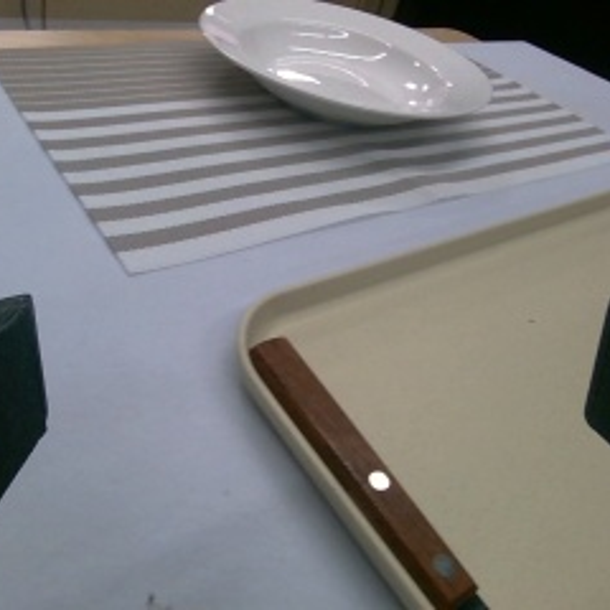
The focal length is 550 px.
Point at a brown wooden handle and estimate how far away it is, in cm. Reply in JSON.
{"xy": [377, 494], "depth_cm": 15.9}
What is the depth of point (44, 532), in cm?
14.9
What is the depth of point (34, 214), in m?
0.247
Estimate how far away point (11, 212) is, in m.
0.245
